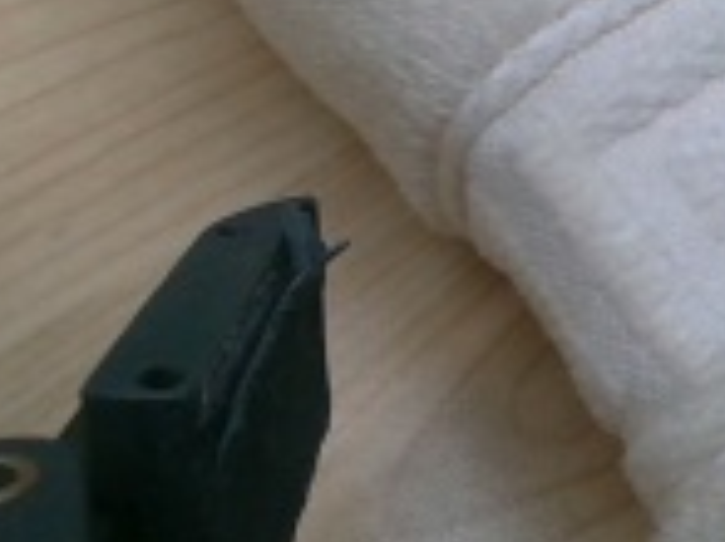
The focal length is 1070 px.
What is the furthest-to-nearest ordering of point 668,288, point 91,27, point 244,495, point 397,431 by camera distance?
point 91,27 > point 397,431 > point 668,288 > point 244,495

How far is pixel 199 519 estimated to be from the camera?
0.072 metres

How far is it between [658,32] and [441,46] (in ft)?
0.076

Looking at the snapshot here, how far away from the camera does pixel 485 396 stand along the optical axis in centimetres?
13.3

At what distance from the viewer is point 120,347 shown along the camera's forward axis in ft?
0.253

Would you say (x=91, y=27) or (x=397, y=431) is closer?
(x=397, y=431)

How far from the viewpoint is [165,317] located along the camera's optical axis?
0.080 metres

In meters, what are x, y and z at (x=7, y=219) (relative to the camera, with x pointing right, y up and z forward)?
(-0.047, 0.007, 0.149)

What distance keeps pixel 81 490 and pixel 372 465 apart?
0.215 feet

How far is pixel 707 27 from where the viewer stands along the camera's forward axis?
0.110 metres

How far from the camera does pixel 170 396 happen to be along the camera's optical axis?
0.231ft

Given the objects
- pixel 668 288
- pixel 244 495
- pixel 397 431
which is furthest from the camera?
pixel 397 431

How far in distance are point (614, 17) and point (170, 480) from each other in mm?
67

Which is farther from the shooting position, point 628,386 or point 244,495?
point 628,386

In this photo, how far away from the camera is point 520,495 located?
0.126 metres

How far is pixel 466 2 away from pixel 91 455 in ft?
0.211

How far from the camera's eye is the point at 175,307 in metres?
0.081

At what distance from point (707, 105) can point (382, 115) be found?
3.6cm

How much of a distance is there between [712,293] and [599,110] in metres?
0.022

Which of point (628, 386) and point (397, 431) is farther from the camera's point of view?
point (397, 431)

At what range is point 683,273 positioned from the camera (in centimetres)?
10.7

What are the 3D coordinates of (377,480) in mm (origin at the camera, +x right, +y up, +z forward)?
(2, -25, 128)

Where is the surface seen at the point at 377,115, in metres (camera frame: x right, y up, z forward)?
(0.002, 0.018, 0.124)
